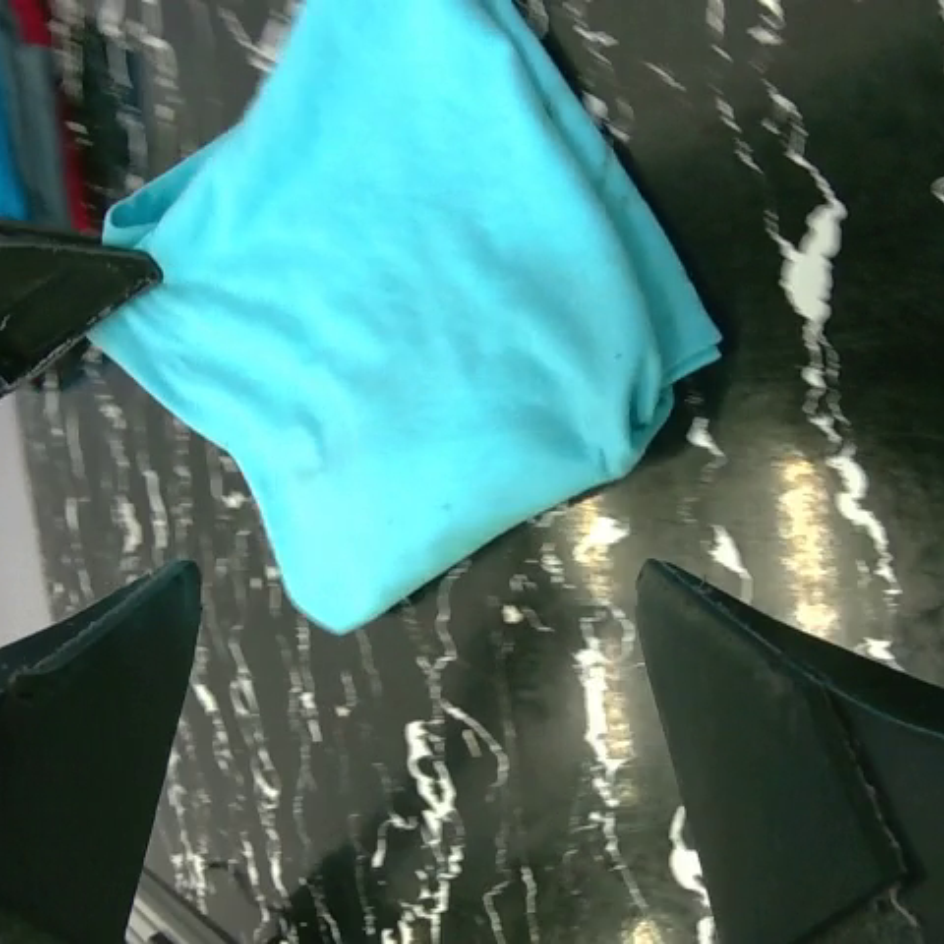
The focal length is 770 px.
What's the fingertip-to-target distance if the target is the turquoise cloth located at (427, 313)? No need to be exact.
13 cm
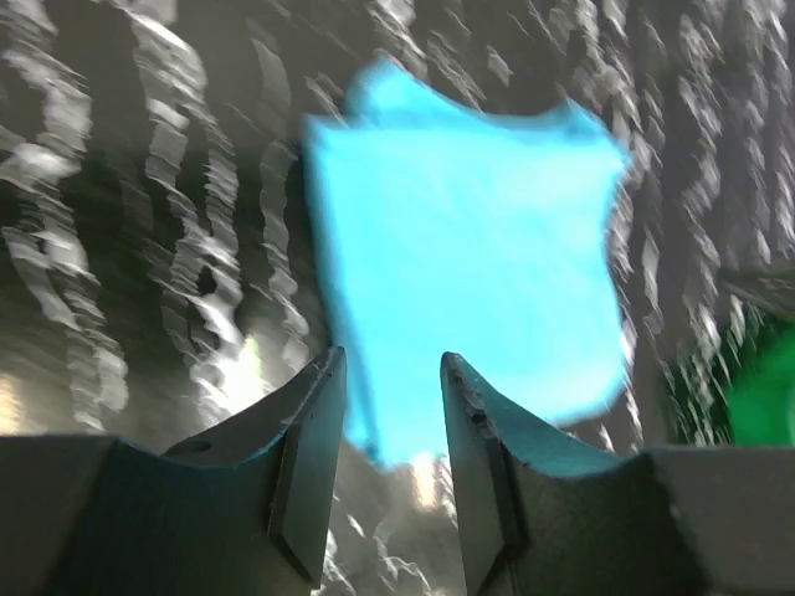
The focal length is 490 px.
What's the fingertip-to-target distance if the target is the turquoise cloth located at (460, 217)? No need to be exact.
15 cm
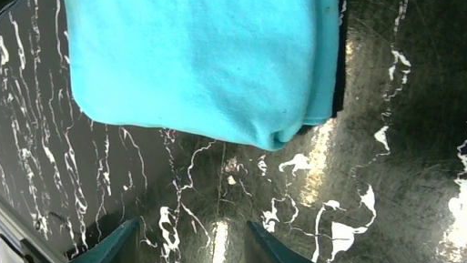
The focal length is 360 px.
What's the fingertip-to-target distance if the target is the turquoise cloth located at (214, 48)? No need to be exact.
9 cm
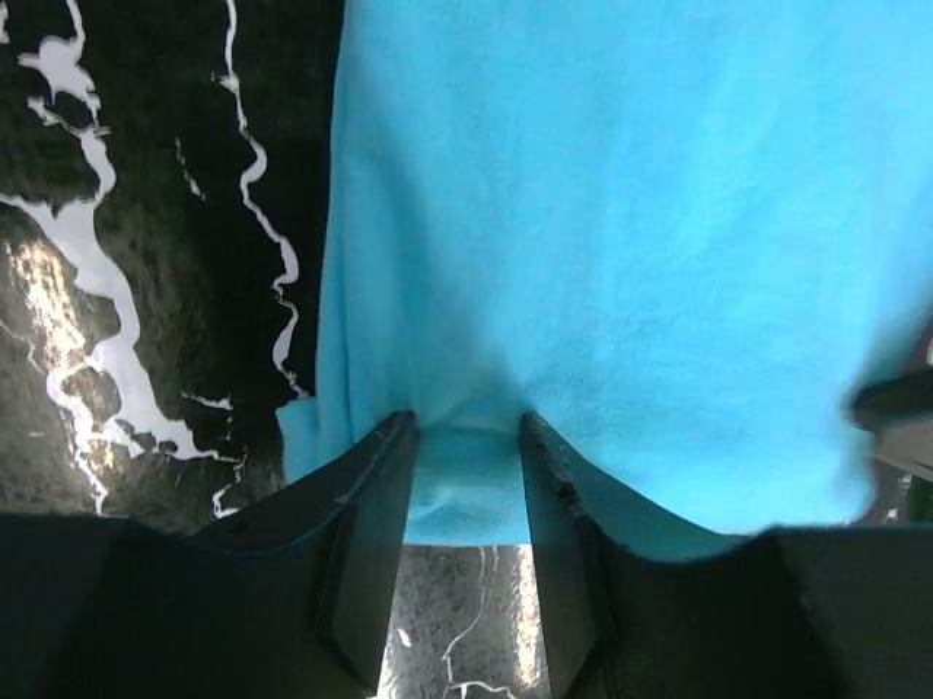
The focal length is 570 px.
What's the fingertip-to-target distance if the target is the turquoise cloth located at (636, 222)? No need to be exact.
7 cm
